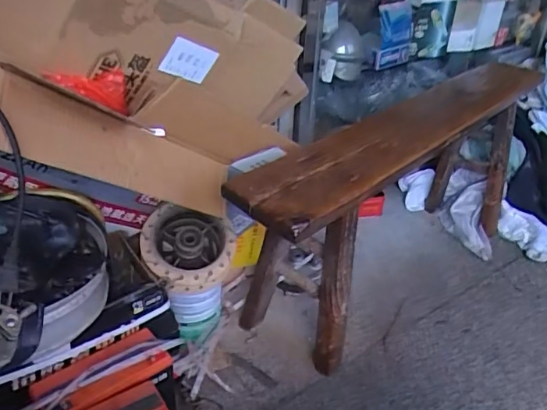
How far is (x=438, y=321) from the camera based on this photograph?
42.60 inches

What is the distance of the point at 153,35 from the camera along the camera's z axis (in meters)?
0.717

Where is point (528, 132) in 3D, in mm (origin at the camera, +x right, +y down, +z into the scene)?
(687, -196, 1386)

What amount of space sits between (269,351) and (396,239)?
0.548m

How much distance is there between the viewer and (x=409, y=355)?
1009 millimetres

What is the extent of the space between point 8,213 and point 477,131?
3.555ft

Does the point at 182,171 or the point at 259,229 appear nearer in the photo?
the point at 182,171

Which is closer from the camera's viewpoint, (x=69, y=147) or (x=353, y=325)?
(x=69, y=147)

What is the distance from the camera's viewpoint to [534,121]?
4.586ft

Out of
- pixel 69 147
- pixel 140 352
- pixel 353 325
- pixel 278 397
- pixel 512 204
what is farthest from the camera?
pixel 512 204

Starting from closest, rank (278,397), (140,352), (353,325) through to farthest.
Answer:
(140,352) < (278,397) < (353,325)

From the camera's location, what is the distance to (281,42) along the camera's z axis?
2.951ft

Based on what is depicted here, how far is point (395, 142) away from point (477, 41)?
0.698m

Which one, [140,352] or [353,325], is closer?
[140,352]

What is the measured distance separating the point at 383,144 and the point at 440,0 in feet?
1.775

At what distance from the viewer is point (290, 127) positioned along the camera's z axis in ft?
3.742

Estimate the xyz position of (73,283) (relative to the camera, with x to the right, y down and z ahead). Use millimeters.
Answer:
(-260, 102, 685)

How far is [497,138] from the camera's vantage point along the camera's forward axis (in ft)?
4.020

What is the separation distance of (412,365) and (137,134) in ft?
2.161

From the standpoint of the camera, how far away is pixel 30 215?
2.280 ft

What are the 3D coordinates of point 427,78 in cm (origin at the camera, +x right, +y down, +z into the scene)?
(46.9, -38.7, 157.7)

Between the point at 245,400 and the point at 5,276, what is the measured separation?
0.470 meters

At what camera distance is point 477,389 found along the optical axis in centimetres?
93.9
